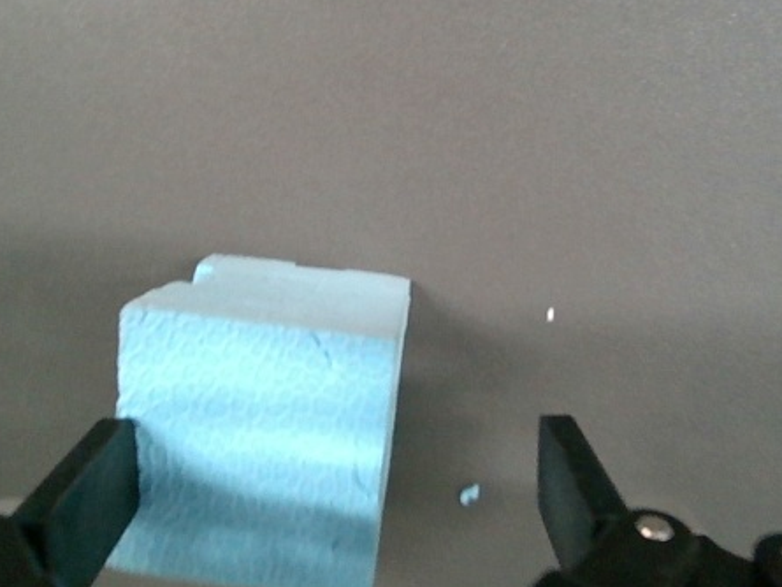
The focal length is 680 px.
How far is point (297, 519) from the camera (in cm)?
14.3
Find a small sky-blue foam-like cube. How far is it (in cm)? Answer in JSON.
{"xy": [262, 364], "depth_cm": 14.1}
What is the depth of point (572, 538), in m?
0.123
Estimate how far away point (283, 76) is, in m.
0.196
